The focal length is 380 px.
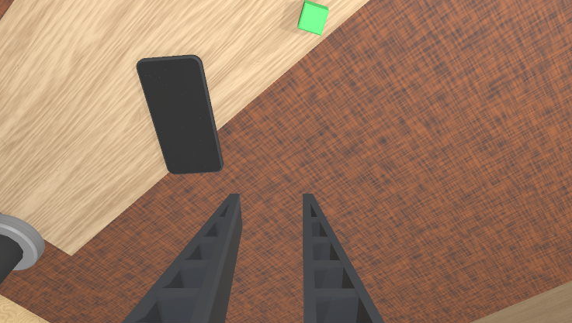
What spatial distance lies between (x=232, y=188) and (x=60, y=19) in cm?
25.7

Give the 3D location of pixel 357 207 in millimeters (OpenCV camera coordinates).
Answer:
(95, 62, 499)

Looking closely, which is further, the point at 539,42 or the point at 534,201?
the point at 534,201

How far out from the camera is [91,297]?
0.61 m

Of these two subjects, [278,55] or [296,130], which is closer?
[278,55]

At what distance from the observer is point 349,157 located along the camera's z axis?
459 mm

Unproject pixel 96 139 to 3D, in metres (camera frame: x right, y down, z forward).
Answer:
(-0.224, -0.027, 0.456)

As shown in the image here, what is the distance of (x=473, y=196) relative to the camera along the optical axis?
483 millimetres

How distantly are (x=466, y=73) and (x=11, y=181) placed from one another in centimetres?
56.3

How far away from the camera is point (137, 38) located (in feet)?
1.29

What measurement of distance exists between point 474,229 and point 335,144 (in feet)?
0.78

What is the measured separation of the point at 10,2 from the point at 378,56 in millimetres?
369

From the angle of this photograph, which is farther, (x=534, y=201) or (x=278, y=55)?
(x=534, y=201)

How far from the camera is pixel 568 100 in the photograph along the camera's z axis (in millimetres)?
411

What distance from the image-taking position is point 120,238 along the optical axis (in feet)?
1.77

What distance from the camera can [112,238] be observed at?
54.0 cm

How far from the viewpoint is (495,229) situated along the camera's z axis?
1.676ft
